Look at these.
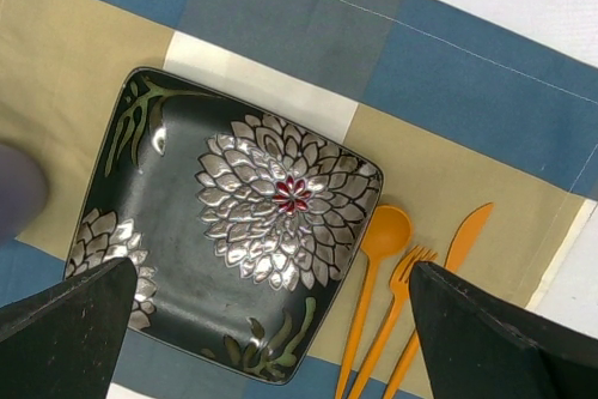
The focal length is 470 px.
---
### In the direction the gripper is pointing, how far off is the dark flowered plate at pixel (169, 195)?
The forward offset of the dark flowered plate at pixel (169, 195) from the gripper's fingertips along the tool axis is 0.15 meters.

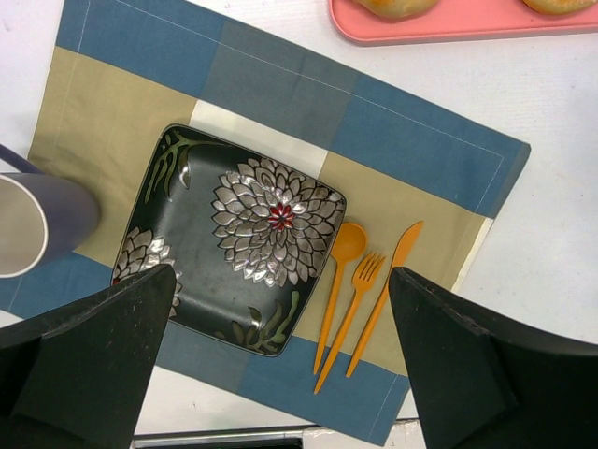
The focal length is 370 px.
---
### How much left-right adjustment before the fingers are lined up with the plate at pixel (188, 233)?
Seen from the wrist camera, the plate at pixel (188, 233) is offset from the fingertips by 0.10 meters to the left.

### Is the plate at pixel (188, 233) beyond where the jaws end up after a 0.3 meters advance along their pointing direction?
no

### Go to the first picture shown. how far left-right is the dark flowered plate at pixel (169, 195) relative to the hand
Lining my fingers up with the dark flowered plate at pixel (169, 195) takes a sideways move of 0.08 meters to the left.

